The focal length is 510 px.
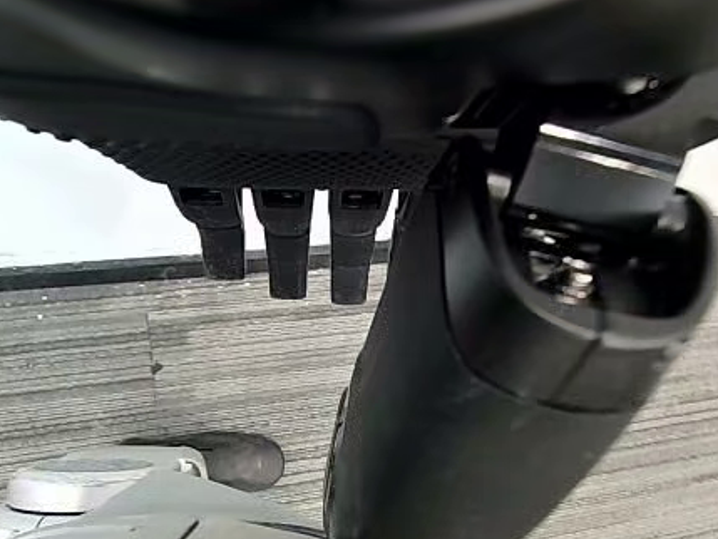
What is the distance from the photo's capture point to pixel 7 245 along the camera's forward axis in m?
0.495

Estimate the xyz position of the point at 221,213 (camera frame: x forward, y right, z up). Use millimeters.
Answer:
(126, -35, 14)

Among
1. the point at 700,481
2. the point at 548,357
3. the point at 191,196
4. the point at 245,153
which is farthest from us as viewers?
the point at 700,481

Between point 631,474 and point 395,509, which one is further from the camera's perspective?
point 631,474

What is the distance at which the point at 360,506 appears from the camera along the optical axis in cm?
8.9

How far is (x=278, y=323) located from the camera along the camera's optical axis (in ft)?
1.949

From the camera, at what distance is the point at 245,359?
57.8 centimetres

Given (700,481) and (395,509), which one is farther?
(700,481)

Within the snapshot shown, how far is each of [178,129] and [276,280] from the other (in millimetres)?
121

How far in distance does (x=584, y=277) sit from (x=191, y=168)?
6.3 centimetres

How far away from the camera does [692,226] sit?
6.3 centimetres

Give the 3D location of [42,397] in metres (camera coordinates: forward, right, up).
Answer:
(0.519, -0.336, -0.136)

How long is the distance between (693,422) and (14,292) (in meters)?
0.862

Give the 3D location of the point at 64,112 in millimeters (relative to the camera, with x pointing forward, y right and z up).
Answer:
(57, -34, 18)

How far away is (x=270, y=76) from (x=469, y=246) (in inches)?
1.13

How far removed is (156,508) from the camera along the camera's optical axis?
0.177 m

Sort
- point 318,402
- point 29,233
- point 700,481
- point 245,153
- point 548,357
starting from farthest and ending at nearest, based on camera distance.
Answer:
point 700,481
point 318,402
point 29,233
point 245,153
point 548,357

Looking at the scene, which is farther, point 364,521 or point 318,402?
point 318,402

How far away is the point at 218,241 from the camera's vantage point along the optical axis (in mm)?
146

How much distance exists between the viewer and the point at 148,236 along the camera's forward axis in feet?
1.754

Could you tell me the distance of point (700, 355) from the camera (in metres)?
0.727

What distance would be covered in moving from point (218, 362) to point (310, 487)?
17.8 cm

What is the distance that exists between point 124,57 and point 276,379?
21.98 inches
